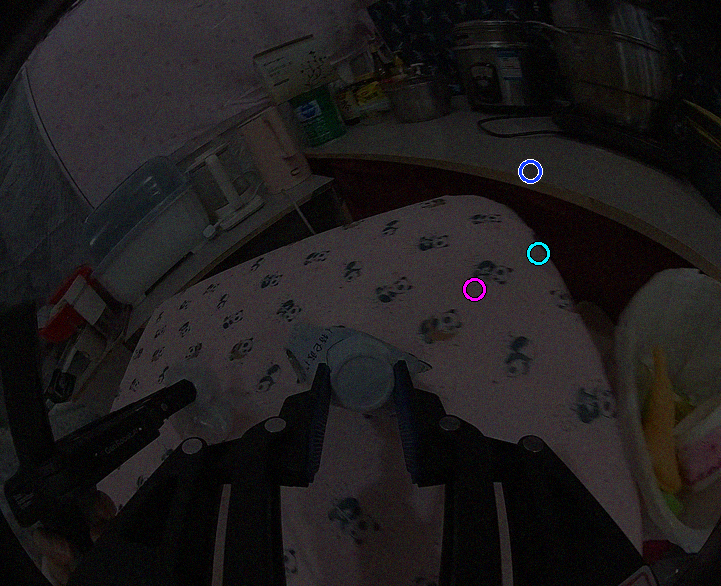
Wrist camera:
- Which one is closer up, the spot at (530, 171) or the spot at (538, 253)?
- the spot at (538, 253)
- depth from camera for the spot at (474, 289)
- around 0.24 m
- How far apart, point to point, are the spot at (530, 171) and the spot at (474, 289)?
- around 0.21 m
